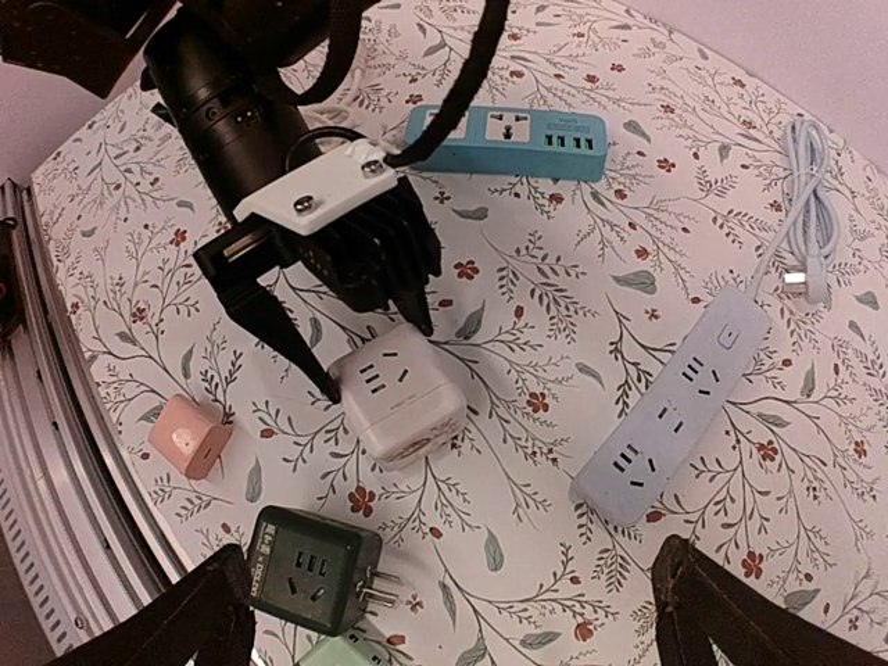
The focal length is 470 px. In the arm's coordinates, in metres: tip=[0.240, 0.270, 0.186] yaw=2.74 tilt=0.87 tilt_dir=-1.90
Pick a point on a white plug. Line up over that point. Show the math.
White plug: at (405, 408)
Where the gripper would land: (476, 550)
Offset right in the picture ~ -0.030 m
Offset up in the picture ~ 0.072 m
Picture right, in the arm's axes = (cos(yaw), sin(yaw)) = (cos(2.74), sin(2.74)) = (-0.920, 0.391)
Picture up, in the arm's axes = (-sin(yaw), cos(yaw)) = (-0.391, -0.920)
Move = offset right * picture right + offset up * picture up = -0.030 * (-0.920, 0.391) + 0.072 * (-0.391, -0.920) = (-0.001, -0.078) m
Target = tip + move = (0.240, 0.270) + (-0.001, -0.078) = (0.239, 0.192) m
Distance to move = sqrt((-0.001)**2 + (-0.078)**2) = 0.078 m
Lined up to begin with (within 0.02 m)? 0.078 >= 0.02, so no
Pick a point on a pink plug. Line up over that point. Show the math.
Pink plug: at (186, 437)
Where the gripper would land: (476, 550)
Offset right in the picture ~ -0.179 m
Offset up in the picture ~ 0.061 m
Picture right, in the arm's axes = (cos(yaw), sin(yaw)) = (cos(2.74), sin(2.74)) = (-0.920, 0.391)
Picture up, in the arm's axes = (-sin(yaw), cos(yaw)) = (-0.391, -0.920)
Move = offset right * picture right + offset up * picture up = -0.179 * (-0.920, 0.391) + 0.061 * (-0.391, -0.920) = (0.141, -0.126) m
Target = tip + move = (0.240, 0.270) + (0.141, -0.126) = (0.381, 0.144) m
Distance to move = sqrt(0.141**2 + (-0.126)**2) = 0.189 m
Lined up to begin with (within 0.02 m)? 0.189 >= 0.02, so no
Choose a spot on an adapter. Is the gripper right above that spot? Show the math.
Adapter: at (312, 562)
Where the gripper would land: (476, 550)
Offset right in the picture ~ -0.078 m
Offset up in the picture ~ -0.006 m
Picture right, in the arm's axes = (cos(yaw), sin(yaw)) = (cos(2.74), sin(2.74)) = (-0.920, 0.391)
Picture up, in the arm's axes = (-sin(yaw), cos(yaw)) = (-0.391, -0.920)
Move = offset right * picture right + offset up * picture up = -0.078 * (-0.920, 0.391) + (-0.006) * (-0.391, -0.920) = (0.074, -0.025) m
Target = tip + move = (0.240, 0.270) + (0.074, -0.025) = (0.314, 0.245) m
Distance to move = sqrt(0.074**2 + (-0.025)**2) = 0.078 m
Lined up (within 0.02 m)? 0.078 >= 0.02, so no
